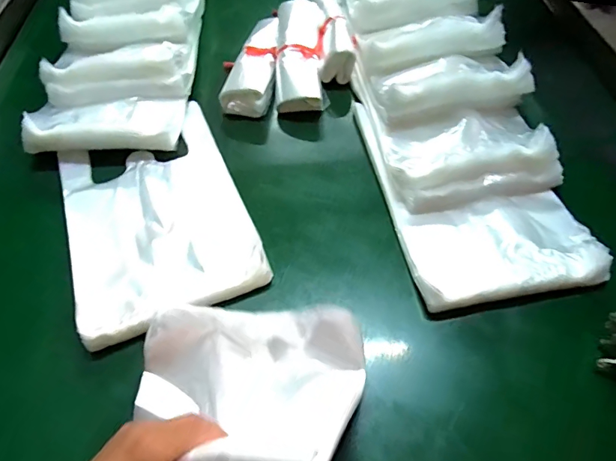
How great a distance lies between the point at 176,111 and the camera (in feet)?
1.87

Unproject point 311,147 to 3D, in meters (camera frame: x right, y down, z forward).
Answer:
(0.005, -0.114, 0.579)

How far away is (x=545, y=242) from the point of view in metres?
0.44

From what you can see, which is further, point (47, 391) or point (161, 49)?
point (161, 49)

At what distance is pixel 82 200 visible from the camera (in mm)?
520

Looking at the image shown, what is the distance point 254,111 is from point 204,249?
23.1cm

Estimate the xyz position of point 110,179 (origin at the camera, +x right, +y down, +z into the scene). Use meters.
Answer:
(-0.254, -0.065, 0.541)

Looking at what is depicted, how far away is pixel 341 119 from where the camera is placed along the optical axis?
60.7 centimetres

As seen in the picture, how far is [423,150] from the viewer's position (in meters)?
0.51

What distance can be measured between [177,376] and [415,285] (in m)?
0.25

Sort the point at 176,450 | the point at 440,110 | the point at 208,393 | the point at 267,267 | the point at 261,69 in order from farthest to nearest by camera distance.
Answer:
the point at 261,69, the point at 440,110, the point at 267,267, the point at 208,393, the point at 176,450

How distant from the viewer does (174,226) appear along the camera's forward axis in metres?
0.49

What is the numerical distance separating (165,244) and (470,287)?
32.7 cm

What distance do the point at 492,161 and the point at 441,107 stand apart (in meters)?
0.11

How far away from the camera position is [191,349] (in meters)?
0.39

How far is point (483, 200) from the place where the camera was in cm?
49.4

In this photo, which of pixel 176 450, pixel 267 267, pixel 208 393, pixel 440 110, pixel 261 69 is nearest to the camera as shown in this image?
pixel 176 450

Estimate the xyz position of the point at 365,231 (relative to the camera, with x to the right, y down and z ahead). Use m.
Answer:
(0.066, 0.001, 0.490)

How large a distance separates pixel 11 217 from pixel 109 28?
31.0 centimetres

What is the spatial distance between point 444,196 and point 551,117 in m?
0.29

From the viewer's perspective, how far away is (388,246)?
18.62 inches

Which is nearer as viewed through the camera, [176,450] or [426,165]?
[176,450]

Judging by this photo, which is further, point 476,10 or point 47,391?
point 476,10
